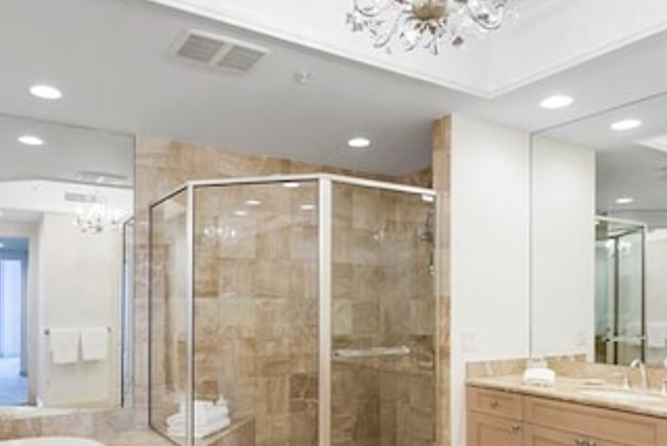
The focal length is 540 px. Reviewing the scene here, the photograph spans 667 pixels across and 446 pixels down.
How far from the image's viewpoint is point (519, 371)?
136 inches

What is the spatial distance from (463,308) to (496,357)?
1.37ft

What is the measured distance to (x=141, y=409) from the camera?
3467 mm

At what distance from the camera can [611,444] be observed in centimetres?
251

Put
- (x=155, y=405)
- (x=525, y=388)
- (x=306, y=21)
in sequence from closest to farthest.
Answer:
(x=306, y=21), (x=525, y=388), (x=155, y=405)

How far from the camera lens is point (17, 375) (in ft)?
10.2

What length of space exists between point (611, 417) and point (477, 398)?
2.64 ft

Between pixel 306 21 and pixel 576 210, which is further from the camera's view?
pixel 576 210

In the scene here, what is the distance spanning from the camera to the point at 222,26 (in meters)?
2.32

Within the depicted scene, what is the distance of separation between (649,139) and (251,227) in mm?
2510

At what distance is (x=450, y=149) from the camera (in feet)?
11.1

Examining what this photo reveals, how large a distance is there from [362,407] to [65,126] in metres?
2.60

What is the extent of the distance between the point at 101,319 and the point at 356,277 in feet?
5.52

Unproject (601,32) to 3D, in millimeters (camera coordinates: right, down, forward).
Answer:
(1162, -801, 2567)

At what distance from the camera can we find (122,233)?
11.7ft

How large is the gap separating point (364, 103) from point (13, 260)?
7.56ft

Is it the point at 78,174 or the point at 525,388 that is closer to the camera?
the point at 525,388

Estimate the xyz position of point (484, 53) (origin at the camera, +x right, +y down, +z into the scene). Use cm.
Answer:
(78, -86, 306)

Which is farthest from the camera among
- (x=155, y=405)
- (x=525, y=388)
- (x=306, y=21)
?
(x=155, y=405)

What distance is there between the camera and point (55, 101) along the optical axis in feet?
10.2

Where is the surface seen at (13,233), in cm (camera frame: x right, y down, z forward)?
(-195, 8, 327)

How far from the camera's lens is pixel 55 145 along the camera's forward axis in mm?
3474
